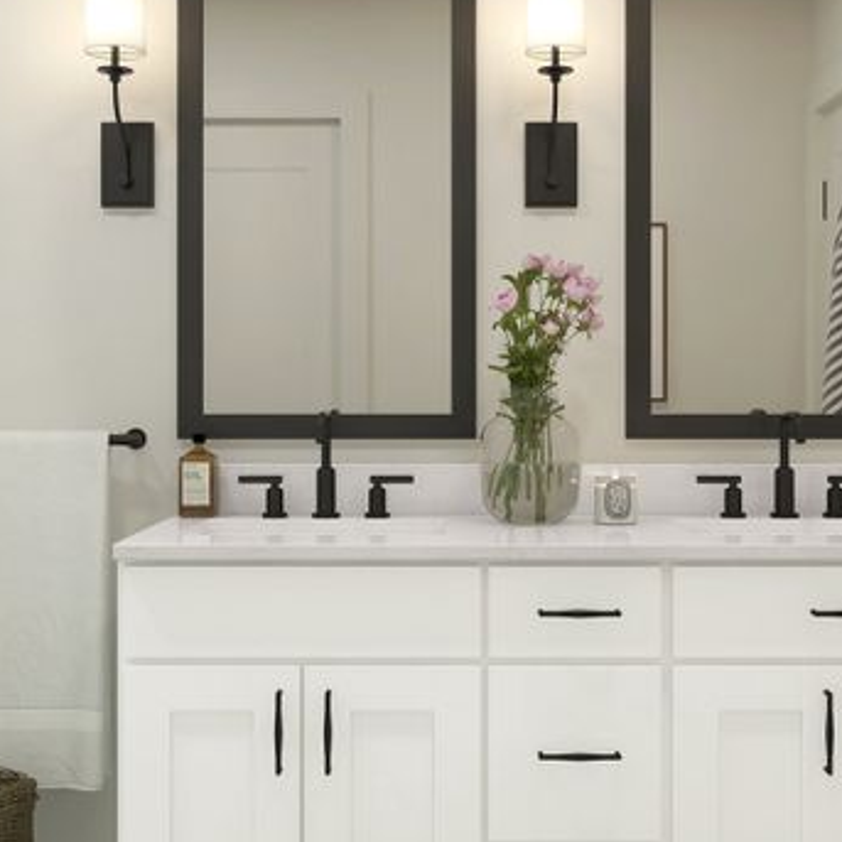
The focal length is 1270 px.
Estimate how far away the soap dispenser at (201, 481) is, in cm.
249.6
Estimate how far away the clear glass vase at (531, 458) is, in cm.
241.0
